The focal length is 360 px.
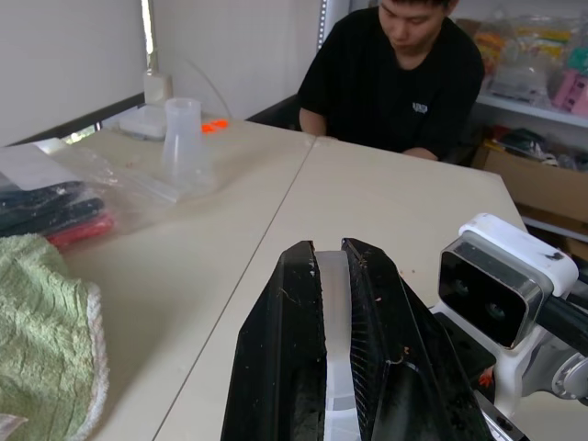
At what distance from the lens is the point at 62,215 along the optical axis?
393 mm

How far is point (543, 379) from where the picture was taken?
21.5 centimetres

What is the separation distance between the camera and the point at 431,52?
2.972 feet

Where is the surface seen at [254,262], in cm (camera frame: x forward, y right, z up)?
(43.9, -4.5, -4.6)

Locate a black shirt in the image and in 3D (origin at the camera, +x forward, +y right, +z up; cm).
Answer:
(395, 79), at (94.6, 27.2, 38.1)

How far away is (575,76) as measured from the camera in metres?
1.43

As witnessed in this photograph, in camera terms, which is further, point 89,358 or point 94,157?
point 94,157

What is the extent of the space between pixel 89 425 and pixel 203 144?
38.1 centimetres

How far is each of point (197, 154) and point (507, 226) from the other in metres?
0.45

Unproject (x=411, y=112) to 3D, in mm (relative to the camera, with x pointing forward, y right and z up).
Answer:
(980, 324, 304)

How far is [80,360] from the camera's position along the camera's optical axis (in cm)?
27.2

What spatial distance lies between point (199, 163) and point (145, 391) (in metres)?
0.33

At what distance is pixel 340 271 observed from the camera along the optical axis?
8.9 cm

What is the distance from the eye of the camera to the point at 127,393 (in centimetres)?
29.0

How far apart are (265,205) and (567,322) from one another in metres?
0.44

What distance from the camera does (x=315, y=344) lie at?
2.41 inches

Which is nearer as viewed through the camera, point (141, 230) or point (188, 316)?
point (188, 316)

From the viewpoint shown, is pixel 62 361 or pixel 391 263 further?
pixel 62 361
